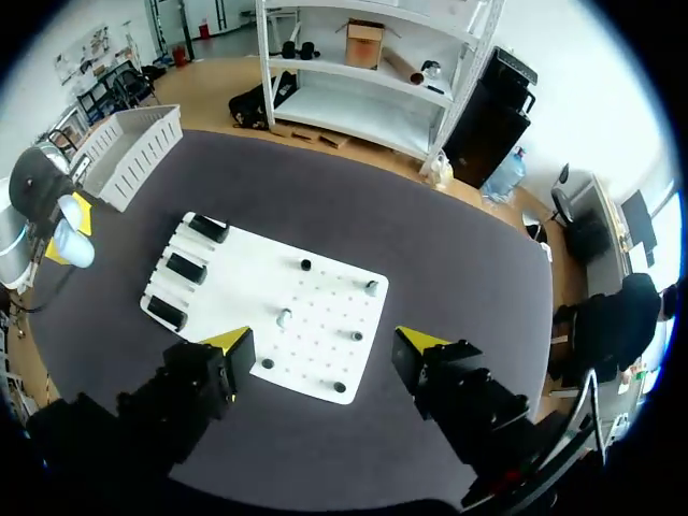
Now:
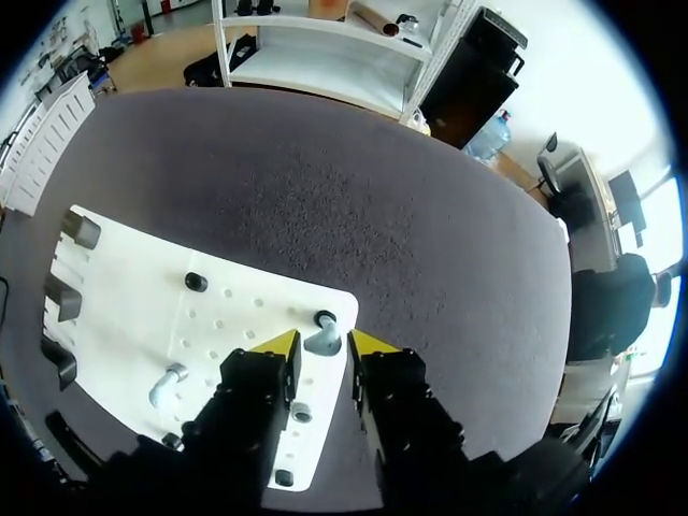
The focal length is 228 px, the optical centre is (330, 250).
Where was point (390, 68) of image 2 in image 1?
[417, 110]
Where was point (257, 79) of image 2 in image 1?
[298, 117]
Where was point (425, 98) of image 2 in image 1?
[447, 141]
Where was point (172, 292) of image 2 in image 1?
[288, 271]
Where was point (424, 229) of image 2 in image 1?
[426, 247]
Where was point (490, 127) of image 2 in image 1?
[507, 164]
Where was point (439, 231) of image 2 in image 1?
[435, 249]
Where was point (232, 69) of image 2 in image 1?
[276, 106]
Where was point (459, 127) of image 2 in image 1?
[478, 166]
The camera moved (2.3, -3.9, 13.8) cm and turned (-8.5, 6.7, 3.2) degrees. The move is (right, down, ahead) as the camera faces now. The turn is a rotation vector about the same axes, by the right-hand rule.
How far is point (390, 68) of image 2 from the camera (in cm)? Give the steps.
In image 1: (417, 110)
Lens distortion: too large to triangulate
Depth by eye ≈ 116.3 cm
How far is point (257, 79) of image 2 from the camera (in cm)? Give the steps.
In image 1: (298, 117)
Lens distortion: too large to triangulate
Depth by eye ≈ 100.8 cm
